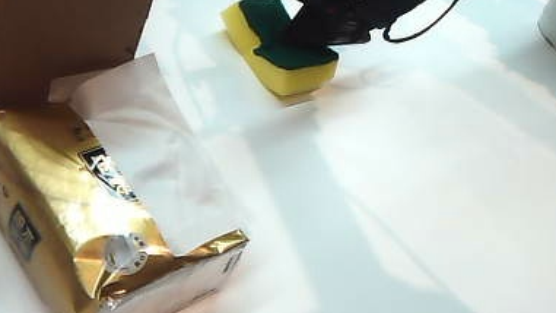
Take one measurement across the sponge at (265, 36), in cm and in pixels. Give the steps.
Physical size ≈ 10.4 cm
Edges: (232, 6), (319, 86)
Size in pixels = sqrt((319 - 232)^2 + (86 - 6)^2) = 118 px
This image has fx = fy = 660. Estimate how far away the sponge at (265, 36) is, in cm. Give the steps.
Depth = focal length * physical size / size in pixels = 660 * 10.4 / 118 = 58.2 cm
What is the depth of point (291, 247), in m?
0.48
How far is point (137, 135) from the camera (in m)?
0.40
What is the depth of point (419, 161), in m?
0.63
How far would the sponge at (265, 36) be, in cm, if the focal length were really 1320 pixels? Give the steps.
Depth = focal length * physical size / size in pixels = 1320 * 10.4 / 118 = 116.3 cm
